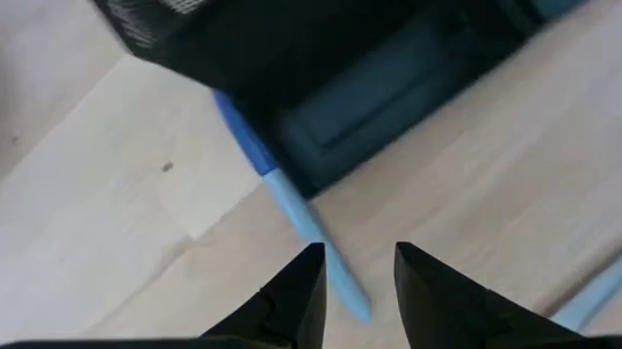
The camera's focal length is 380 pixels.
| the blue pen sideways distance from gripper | left by 2.4 centimetres |
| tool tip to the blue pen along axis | 7.2 centimetres |
